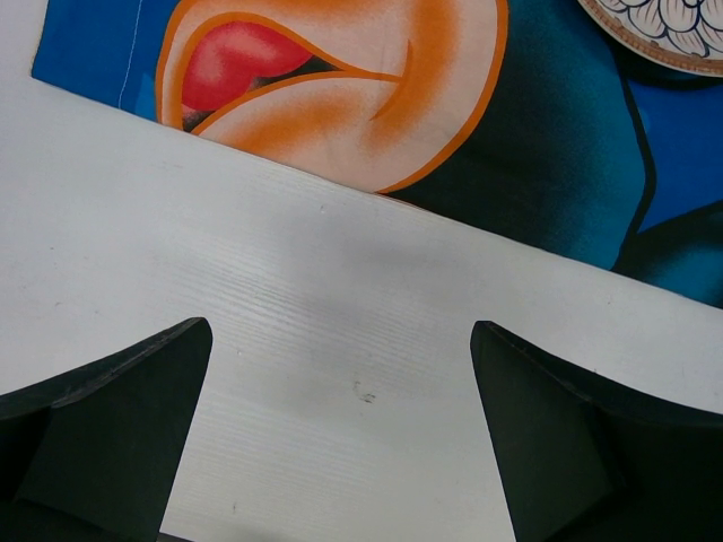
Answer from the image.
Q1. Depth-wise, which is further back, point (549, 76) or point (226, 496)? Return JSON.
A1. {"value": "point (226, 496)"}

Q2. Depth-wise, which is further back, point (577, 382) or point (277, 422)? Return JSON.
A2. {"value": "point (277, 422)"}

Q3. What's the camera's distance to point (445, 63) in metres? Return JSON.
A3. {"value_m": 0.229}

